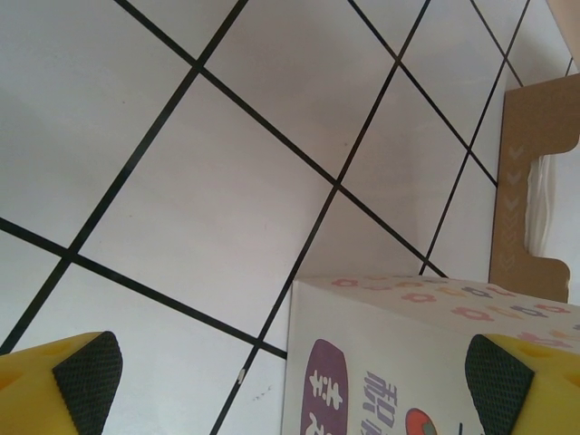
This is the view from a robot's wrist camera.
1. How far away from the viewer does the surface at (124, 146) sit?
152 mm.
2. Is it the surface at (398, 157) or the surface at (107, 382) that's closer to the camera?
Pretty sure it's the surface at (107, 382).
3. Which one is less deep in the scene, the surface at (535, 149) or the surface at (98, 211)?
The surface at (98, 211) is the nearer one.
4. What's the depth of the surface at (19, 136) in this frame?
Looks like 132 mm.
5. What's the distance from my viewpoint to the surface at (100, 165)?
147 mm from the camera.
